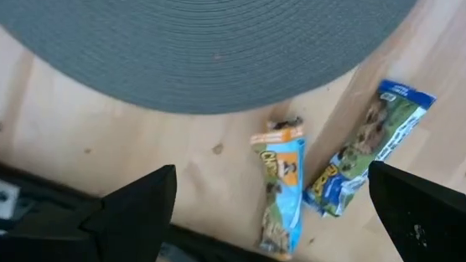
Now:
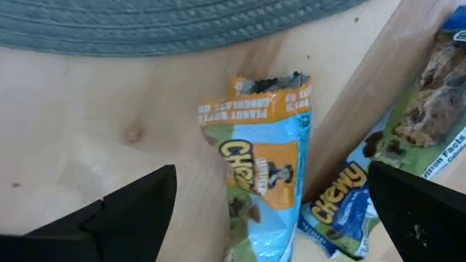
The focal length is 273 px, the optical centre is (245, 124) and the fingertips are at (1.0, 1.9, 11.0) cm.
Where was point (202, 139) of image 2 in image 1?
[252, 151]
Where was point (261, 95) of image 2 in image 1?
[279, 129]
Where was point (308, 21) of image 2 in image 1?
[303, 92]
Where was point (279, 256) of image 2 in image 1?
[293, 213]
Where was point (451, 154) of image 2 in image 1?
[382, 157]
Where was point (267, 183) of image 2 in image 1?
[284, 172]
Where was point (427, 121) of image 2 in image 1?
[366, 141]
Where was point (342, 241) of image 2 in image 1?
[328, 206]
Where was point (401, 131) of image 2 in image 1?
[354, 146]
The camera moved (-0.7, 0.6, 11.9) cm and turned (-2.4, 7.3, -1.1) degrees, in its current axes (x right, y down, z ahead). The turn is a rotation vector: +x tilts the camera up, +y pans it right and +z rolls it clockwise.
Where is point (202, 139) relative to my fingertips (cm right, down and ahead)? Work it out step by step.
Same point in image 1: (252, 151)
Lens distortion: small, but there's too little parallax to triangulate reliably
Depth ~ 12.1 cm
Right of the camera = (x - centre x) * depth / focal length = (202 - 245) * 12.1 / 273 = -1.9 cm
Down from the camera = (y - centre y) * depth / focal length = (139 - 124) * 12.1 / 273 = 0.7 cm
From the fingertips = (right, down, depth) - fingertips = (-1.9, 0.7, 12.1) - (1.0, 1.9, 11.0) = (-2.9, -1.2, 1.1) cm
Between the fingers? maybe
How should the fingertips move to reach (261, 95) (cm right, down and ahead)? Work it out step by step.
Same point in image 1: (279, 129)
Lens distortion: small
Corrected for the turn = (279, 129) rotated by (2.4, -7.3, 1.1) degrees = (244, 118)
Shift in y = 118 - 95 = 23 px
Pixels from centre = 118 - 124 = -6 px
Depth = (focal length * move down - pixels from centre * move ahead) / shift = (273 * 0.6 - (-6) * 11.9) / 23 = (163.8 - (-71.4)) / 23 = 235.2 / 23 = 10.2 cm
Right of the camera = (x - centre x) * depth / focal length = (261 - 245) * 10.2 / 273 = 0.6 cm
Down from the camera = (y - centre y) * depth / focal length = (95 - 124) * 10.2 / 273 = -1.1 cm
From the fingertips = (right, down, depth) - fingertips = (0.6, -1.1, 10.2) - (1.0, 1.9, 11.0) = (-0.4, -3.0, -0.8) cm
Between the fingers? no
